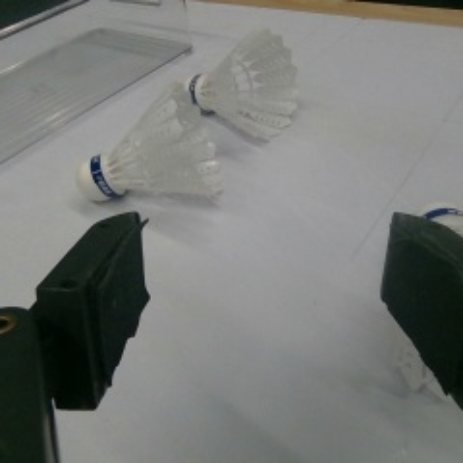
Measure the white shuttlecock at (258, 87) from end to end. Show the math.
Physical span ≈ 5.8 cm
Endpoints: (219, 117), (290, 64)
Apparent span = √((290 − 219)² + (117 − 64)²) = 89 px
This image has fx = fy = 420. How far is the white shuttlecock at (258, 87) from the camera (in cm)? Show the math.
Distance = focal length × physical span / apparent span = 420 × 5.8 / 89 = 27.4 cm
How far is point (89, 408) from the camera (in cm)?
7.5
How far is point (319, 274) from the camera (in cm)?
18.8
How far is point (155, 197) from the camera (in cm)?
24.1
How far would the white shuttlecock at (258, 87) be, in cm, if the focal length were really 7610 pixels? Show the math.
Distance = focal length × physical span / apparent span = 7610 × 5.8 / 89 = 495.9 cm
